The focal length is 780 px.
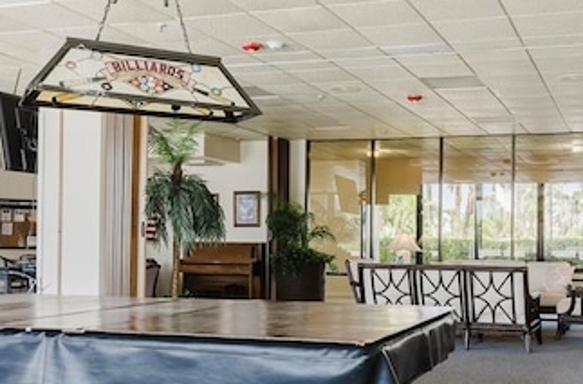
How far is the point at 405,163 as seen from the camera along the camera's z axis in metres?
13.2

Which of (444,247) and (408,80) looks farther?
(444,247)

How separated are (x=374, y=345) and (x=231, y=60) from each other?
5.05 meters

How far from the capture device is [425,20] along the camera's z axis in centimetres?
603

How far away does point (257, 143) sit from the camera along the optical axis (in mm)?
13334

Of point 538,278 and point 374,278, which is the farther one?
point 538,278

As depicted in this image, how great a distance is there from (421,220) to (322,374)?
33.6ft

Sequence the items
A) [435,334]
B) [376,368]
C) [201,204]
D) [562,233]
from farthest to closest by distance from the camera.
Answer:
1. [562,233]
2. [201,204]
3. [435,334]
4. [376,368]

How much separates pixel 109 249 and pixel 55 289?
599 millimetres

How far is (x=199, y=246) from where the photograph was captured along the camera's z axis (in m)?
13.0

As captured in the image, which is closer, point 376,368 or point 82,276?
point 376,368

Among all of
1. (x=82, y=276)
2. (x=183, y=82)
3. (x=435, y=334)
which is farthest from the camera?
(x=82, y=276)

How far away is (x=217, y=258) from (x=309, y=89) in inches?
191

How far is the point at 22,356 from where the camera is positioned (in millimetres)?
3427

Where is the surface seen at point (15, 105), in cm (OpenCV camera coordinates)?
(-244, -76, 739)

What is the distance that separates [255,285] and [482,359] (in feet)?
19.3

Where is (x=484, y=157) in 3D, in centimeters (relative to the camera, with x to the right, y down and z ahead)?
(319, -57, 1260)

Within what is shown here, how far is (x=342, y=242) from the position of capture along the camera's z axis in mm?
13414

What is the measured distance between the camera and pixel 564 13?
5.67 metres

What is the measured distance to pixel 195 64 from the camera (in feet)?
14.6

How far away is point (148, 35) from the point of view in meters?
6.76

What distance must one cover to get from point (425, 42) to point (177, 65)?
9.60 feet

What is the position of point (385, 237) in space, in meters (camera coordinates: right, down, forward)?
(1.61, 0.77, 13.15)
